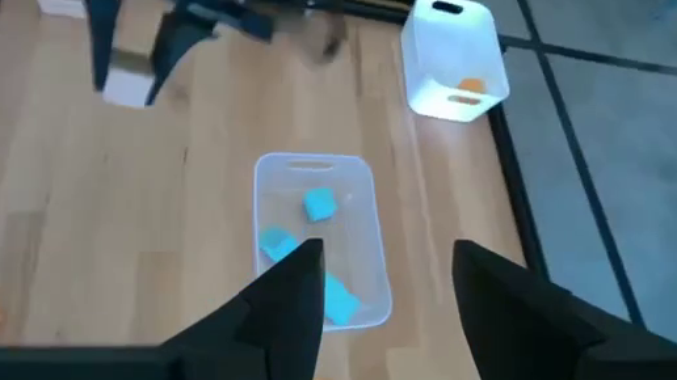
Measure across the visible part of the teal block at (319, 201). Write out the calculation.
Physical span ≈ 3.9 cm
Opposite edges: (316, 189), (324, 220)
Span in the image = sqrt((324 - 316)^2 + (220 - 189)^2) = 32 px
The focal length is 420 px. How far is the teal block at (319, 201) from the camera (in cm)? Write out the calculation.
Depth = focal length * physical span / span in the image = 420 * 3.9 / 32 = 51.2 cm
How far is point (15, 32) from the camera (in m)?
0.520
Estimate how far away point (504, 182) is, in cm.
67.8
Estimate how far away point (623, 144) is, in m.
2.219
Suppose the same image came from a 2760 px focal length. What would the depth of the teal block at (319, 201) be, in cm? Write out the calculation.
Depth = focal length * physical span / span in the image = 2760 * 3.9 / 32 = 336.4 cm
